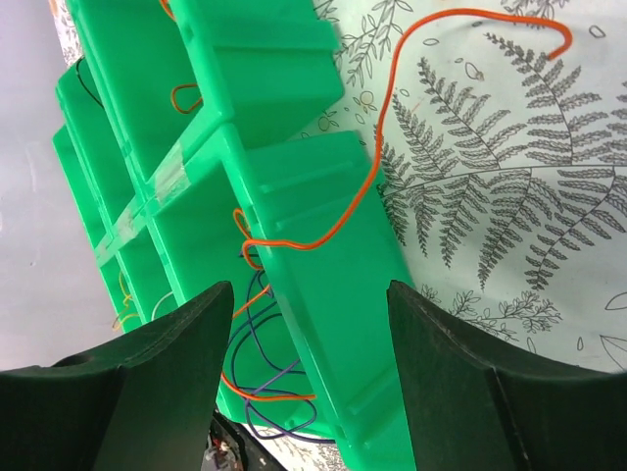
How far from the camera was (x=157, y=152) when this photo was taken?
23.3cm

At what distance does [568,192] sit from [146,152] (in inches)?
8.50

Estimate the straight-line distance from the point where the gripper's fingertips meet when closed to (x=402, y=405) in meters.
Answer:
0.063

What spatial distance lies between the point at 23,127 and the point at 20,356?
39.0 centimetres

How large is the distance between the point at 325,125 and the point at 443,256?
3.75 inches

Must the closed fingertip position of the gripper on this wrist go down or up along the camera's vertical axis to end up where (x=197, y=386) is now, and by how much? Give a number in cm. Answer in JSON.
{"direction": "down", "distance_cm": 2.0}

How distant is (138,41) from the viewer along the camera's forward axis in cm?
23.9

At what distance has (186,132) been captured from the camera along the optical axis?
16.6cm

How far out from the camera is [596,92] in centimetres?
12.1

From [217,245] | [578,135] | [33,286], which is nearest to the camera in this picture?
[578,135]

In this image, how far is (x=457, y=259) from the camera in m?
0.177

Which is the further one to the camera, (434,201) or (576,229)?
(434,201)

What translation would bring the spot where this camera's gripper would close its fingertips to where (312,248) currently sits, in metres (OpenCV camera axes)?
(0.001, -0.016, 0.001)

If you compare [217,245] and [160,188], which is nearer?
[160,188]

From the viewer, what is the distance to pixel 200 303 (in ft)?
0.377

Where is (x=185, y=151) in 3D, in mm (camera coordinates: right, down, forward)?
(-57, -39, 171)

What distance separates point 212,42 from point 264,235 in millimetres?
74

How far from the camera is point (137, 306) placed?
12.99 inches

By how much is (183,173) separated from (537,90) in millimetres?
146

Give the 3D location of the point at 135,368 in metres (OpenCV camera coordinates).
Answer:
(-0.032, 0.023, 0.069)

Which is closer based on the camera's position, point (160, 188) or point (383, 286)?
point (383, 286)

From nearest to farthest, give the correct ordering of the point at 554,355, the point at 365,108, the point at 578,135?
the point at 578,135
the point at 554,355
the point at 365,108

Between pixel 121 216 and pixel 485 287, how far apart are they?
0.253m

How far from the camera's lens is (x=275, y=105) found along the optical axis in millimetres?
165

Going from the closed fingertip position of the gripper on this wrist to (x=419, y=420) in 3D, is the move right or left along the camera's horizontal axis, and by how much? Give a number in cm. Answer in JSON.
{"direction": "right", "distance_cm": 3.1}

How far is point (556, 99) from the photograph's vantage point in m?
0.130

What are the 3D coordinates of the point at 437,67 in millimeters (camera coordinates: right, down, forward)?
(51, -71, 157)
